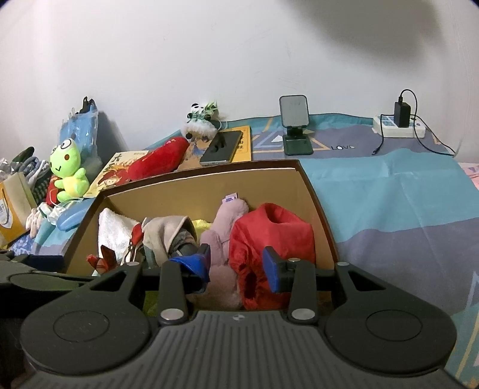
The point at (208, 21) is 13.2 inches above the bed.
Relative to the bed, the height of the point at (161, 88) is 6.9 inches.
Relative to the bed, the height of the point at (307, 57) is 7.9 inches.
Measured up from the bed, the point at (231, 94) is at 4.5 inches.
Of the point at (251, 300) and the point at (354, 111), the point at (354, 111) is lower.
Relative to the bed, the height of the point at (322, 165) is 0.0 inches.
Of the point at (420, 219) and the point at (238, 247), the point at (420, 219) is lower.
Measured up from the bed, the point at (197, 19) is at 13.8 inches.
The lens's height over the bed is 10.3 inches.
